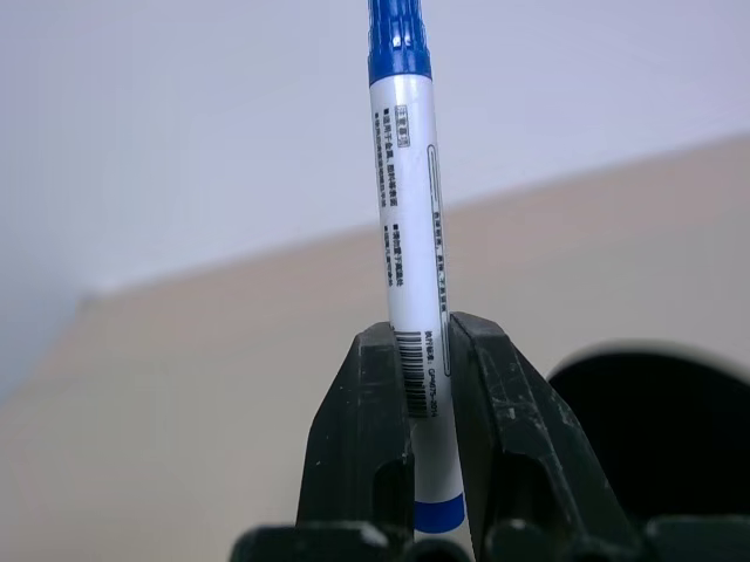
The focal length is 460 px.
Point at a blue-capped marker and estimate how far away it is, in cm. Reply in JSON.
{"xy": [404, 135], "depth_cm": 8.9}
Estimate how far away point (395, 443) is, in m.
0.062
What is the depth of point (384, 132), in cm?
8.9
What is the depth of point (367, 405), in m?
0.067
